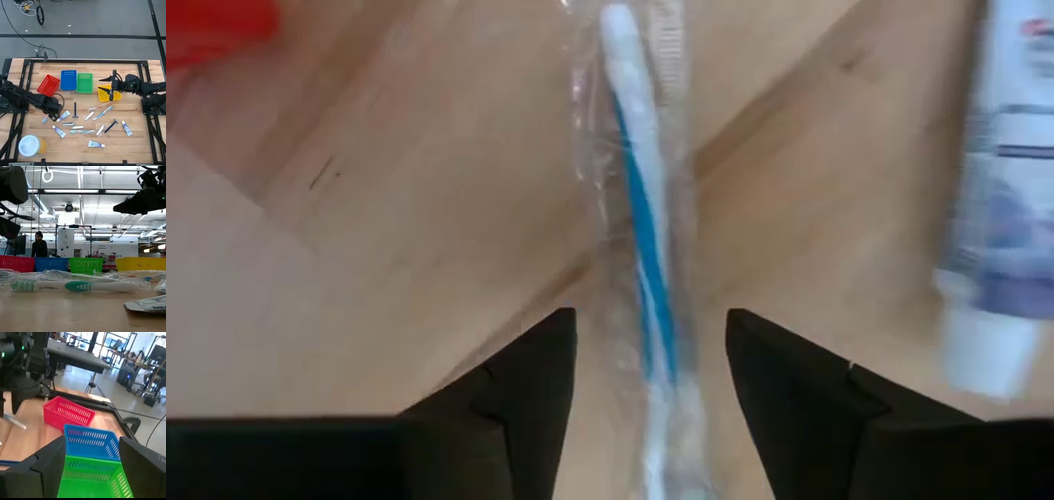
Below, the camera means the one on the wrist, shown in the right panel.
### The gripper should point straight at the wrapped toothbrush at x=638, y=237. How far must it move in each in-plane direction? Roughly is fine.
Move 0 cm left and 2 cm up.

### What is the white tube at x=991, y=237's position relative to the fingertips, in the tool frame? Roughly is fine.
Head 7 cm right, 3 cm up and 0 cm back.

